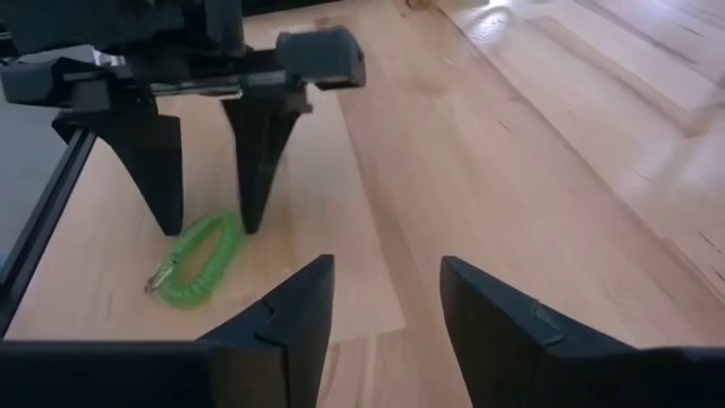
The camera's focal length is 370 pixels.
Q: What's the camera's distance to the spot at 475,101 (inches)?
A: Approximately 11.1 inches.
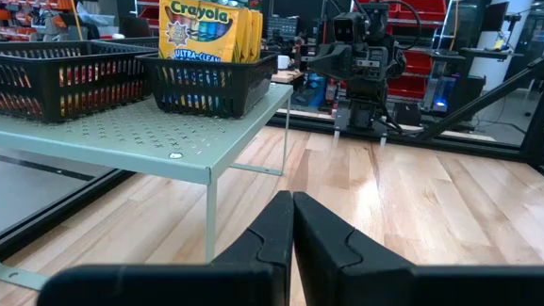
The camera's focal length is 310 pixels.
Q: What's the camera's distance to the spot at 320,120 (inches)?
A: Approximately 31.4 inches.
